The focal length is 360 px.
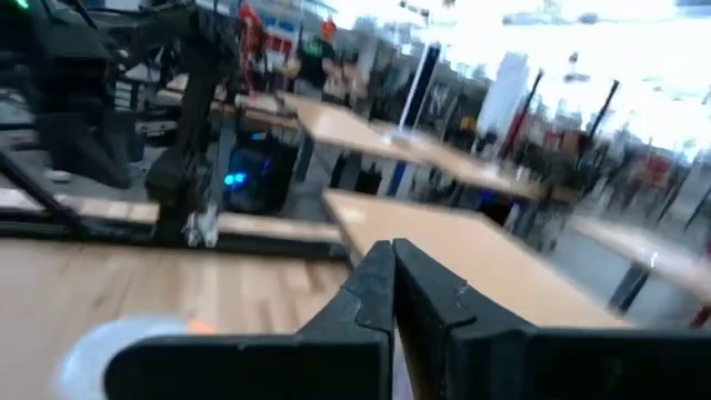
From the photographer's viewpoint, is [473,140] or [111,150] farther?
[473,140]

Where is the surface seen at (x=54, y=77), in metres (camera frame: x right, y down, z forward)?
(-0.265, -0.107, 0.316)

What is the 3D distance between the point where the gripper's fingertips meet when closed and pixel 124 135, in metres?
0.335

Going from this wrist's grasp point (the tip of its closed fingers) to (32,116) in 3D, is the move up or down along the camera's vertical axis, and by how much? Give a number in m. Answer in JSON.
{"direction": "up", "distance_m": 0.090}

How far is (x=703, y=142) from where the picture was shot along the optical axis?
144.97 inches

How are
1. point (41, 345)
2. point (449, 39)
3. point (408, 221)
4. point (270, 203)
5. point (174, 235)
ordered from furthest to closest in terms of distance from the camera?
point (449, 39)
point (270, 203)
point (408, 221)
point (174, 235)
point (41, 345)

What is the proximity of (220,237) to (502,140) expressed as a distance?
11.046 feet

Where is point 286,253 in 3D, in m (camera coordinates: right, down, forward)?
(-0.142, 0.117, 0.753)

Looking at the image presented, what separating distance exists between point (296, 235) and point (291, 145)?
1792 mm

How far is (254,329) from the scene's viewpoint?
543 millimetres

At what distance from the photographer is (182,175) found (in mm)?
640

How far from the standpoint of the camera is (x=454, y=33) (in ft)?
15.488

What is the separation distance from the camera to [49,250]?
570 millimetres

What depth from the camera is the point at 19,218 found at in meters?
0.608

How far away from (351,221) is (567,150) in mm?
2778

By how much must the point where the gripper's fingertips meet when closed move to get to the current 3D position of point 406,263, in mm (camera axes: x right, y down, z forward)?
(2, -3, -24)

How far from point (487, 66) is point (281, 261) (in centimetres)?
431.7

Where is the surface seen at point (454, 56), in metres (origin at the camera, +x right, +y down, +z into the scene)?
(1.287, -1.802, 4.559)

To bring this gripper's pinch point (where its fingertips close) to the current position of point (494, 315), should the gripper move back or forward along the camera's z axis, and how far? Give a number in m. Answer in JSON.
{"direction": "back", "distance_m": 0.048}

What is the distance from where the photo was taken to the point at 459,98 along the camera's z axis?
3737mm

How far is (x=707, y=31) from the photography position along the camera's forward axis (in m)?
3.591

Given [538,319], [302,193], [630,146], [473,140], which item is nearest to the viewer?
[538,319]

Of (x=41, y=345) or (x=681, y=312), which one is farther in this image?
(x=681, y=312)

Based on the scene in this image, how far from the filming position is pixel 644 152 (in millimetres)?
3889

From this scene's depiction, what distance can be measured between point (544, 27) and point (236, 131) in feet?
13.415

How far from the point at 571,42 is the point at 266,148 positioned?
154.16 inches

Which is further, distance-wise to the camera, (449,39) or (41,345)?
(449,39)
